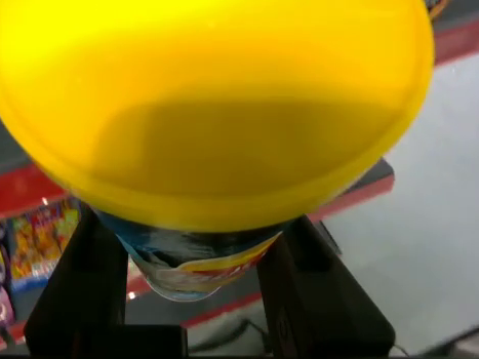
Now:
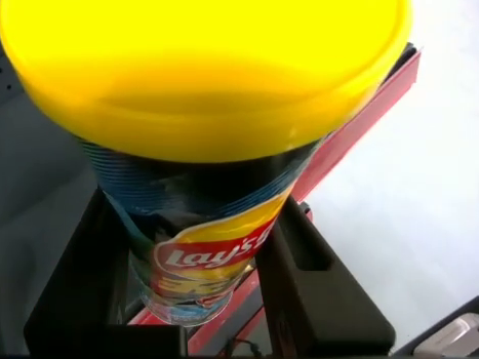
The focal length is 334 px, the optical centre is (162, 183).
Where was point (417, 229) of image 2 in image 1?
out of view
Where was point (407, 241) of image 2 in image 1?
out of view
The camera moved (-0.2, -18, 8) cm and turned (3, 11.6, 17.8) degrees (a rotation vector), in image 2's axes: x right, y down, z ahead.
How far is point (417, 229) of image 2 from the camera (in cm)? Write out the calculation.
Match in image 1: out of view, so can't triangulate
Estimated depth ~ 126.9 cm
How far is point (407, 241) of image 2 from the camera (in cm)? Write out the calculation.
Match in image 1: out of view, so can't triangulate
Estimated depth ~ 123.8 cm
